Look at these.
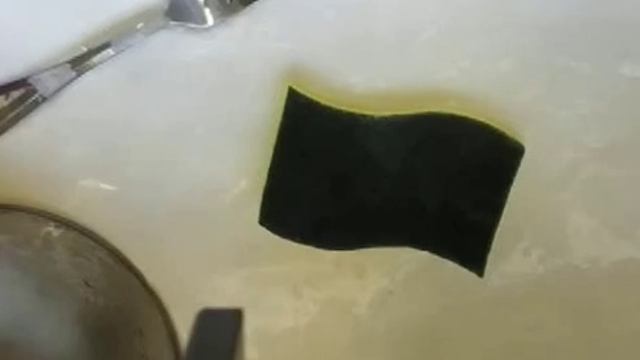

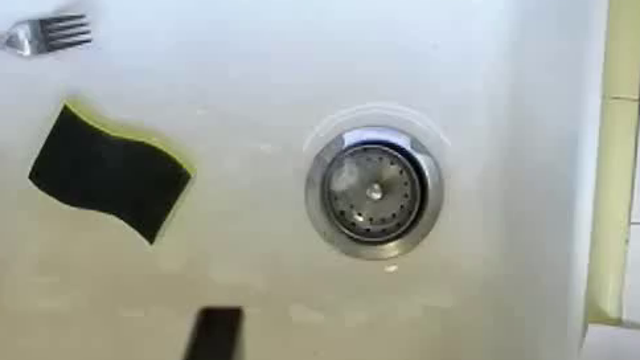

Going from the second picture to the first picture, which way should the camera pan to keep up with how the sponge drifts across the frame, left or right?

Right.

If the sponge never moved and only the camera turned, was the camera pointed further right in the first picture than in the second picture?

No.

